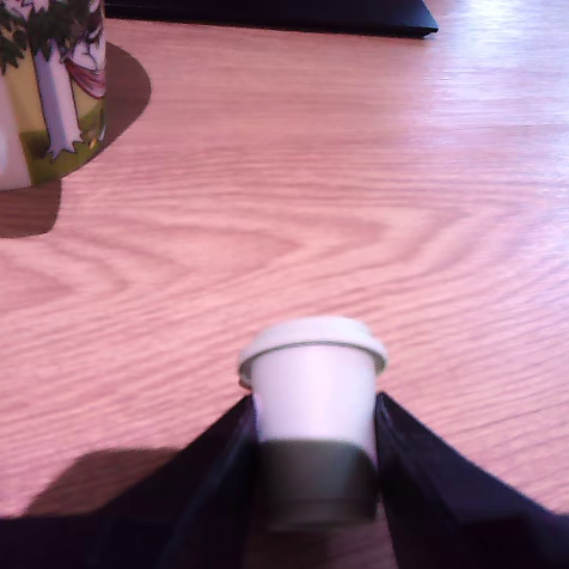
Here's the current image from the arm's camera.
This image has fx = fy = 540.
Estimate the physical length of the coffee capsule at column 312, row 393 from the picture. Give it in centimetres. I'd guess 4.2 centimetres.
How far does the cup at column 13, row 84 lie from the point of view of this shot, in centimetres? 14.9 centimetres from the camera.
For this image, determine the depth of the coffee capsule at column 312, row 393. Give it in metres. Roughly 0.114 metres.
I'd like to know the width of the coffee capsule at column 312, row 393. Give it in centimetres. Around 2.6 centimetres across.
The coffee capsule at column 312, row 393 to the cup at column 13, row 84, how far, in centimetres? Somewhere around 11.7 centimetres.
